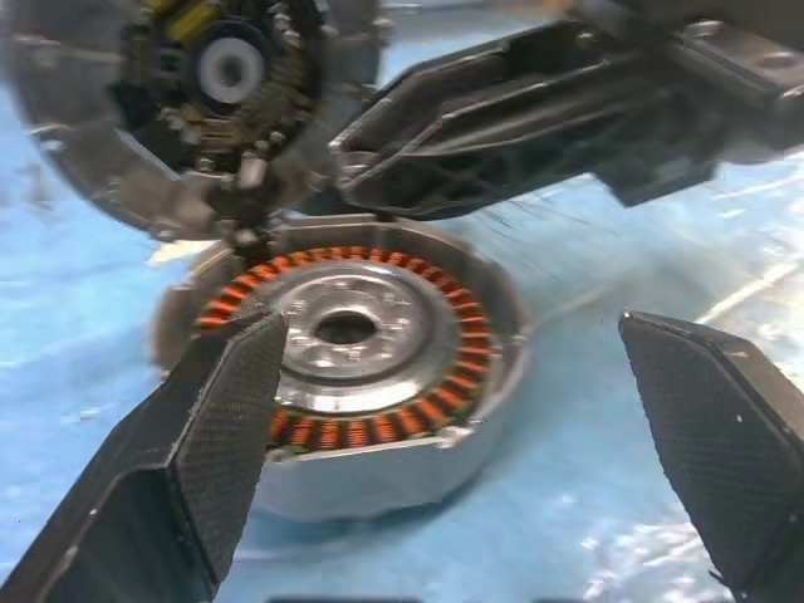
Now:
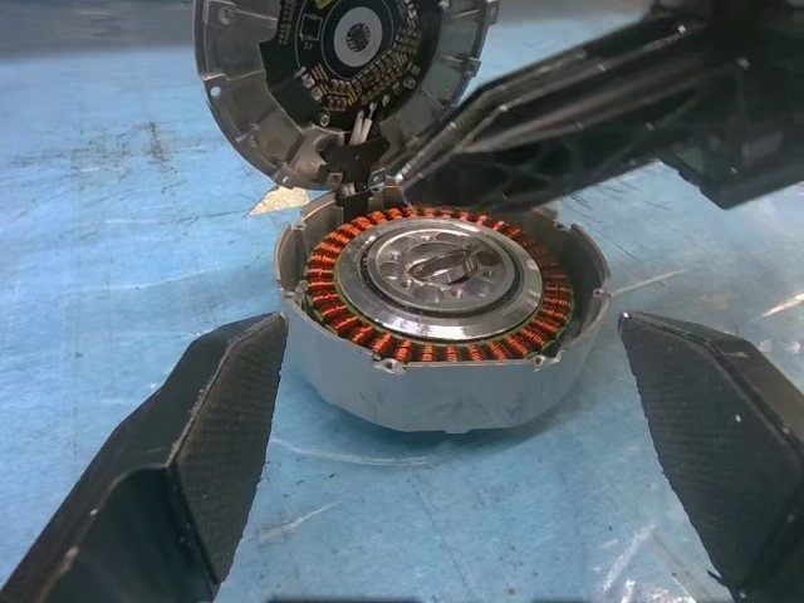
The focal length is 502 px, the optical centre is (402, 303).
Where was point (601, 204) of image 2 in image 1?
[522, 222]
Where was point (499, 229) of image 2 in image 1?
[414, 268]
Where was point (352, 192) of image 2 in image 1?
[248, 238]
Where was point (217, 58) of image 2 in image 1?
[48, 106]
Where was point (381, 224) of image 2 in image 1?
[283, 271]
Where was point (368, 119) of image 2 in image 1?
[257, 159]
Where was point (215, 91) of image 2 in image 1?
[51, 144]
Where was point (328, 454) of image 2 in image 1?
hidden
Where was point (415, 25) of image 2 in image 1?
[296, 54]
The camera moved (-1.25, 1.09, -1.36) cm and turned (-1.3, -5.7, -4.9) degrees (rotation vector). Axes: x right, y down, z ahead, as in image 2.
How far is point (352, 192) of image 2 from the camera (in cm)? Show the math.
Match in image 1: (248, 238)
Lens distortion: small
Corrected for the turn = (248, 238) rotated by (1.3, 5.7, 4.9) degrees = (307, 218)
Disparity in x = 307 - 352 = -45 px
Pixels from centre = 307 - 402 = -95 px
Depth = (focal length * move right - pixels from centre * move ahead) / disparity = (502 * (-1.25) - (-95) * (-1.36)) / (-45) = (-627.5 - 129.2) / (-45) = -756.7 / (-45) = 16.8 cm
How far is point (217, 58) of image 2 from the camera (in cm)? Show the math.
Match in image 1: (48, 106)
Lens distortion: small
Corrected for the turn = (48, 106) rotated by (1.3, 5.7, 4.9) degrees = (132, 79)
Disparity in x = 132 - 217 = -85 px
Pixels from centre = 132 - 402 = -270 px
Depth = (focal length * move right - pixels from centre * move ahead) / disparity = (502 * (-1.25) - (-270) * (-1.36)) / (-85) = (-627.5 - 367.2) / (-85) = -994.7 / (-85) = 11.7 cm
